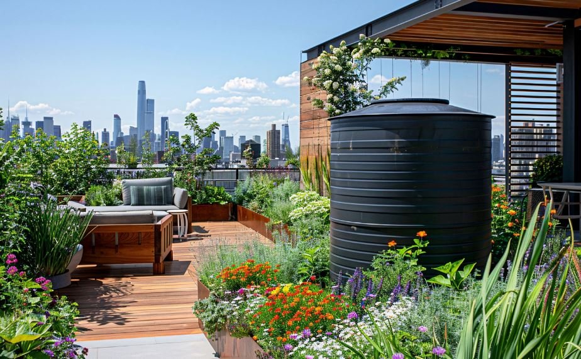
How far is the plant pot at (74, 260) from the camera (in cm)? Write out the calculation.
Opposite edges: (82, 246), (69, 271)
Actual size ~ 31.5 cm
Apparent size = sqrt((82 - 69)**2 + (271 - 246)**2) = 28 px
Focal length ~ 550 px
Depth = focal length * actual size / apparent size = 550 * 31.5 / 28 = 618.8 cm
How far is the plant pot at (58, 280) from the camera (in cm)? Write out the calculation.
Opposite edges: (50, 280), (71, 272)
Actual size ~ 22.7 cm
Apparent size = sqrt((71 - 50)**2 + (280 - 272)**2) = 22 px
Depth = focal length * actual size / apparent size = 550 * 22.7 / 22 = 567.5 cm
